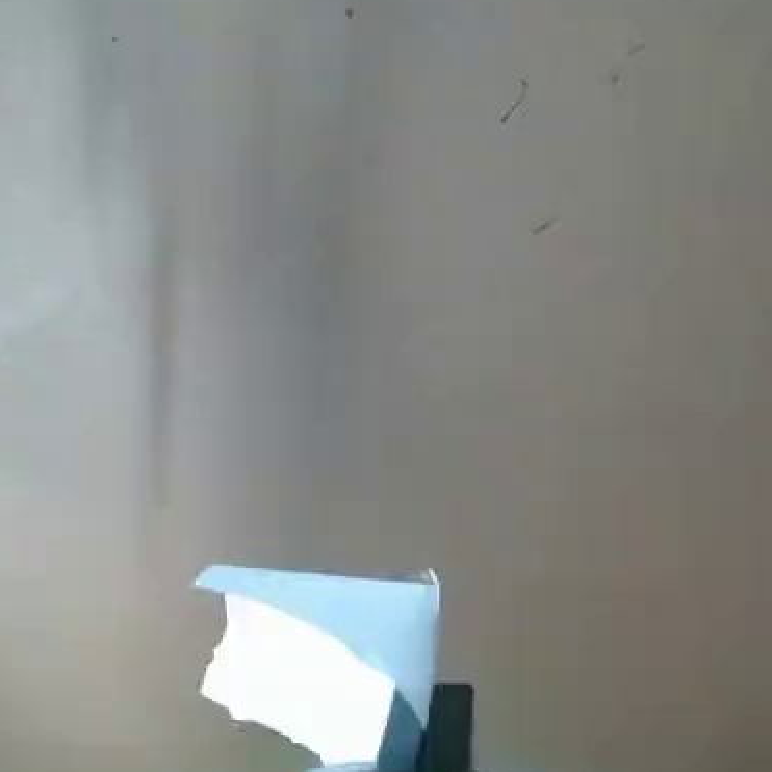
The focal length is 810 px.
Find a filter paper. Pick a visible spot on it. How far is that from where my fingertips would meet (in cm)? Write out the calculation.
Where the fingertips would meet: pixel (437, 720), depth ≈ 15.6 cm
Filter paper: pixel (317, 660), depth ≈ 16.0 cm
Ahead = object depth - fingertip depth = 16.0 - 15.6 = 0.4 cm
Right of the fingertips ≈ -2.4 cm
Down from the fingertips ≈ -1.0 cm
Total distance = √(ahead² + right² + down²) = √(0.4² + (-2.4)² + (-1.0)²) = 2.6 cm
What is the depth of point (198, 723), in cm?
57.2
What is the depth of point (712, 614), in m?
0.487
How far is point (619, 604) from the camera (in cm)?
49.1
